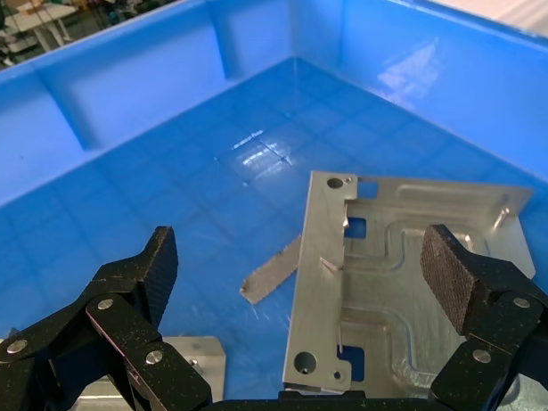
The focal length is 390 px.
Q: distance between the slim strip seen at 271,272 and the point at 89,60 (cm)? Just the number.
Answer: 22.6
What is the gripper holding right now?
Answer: The gripper doesn't appear to be holding anything, as its jaws are open.
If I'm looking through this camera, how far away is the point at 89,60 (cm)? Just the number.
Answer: 31.3
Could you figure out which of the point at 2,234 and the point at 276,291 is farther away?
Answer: point at 2,234
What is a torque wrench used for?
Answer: It is used to tighten a bolt or nut to a set amount of turning force.
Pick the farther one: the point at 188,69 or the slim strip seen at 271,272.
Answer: point at 188,69
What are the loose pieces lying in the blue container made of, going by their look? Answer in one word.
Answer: Metal.
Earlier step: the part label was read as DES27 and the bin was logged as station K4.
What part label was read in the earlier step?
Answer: The part label was read as DES27.
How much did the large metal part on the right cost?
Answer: The photo can't show what that part cost, so I can't tell.
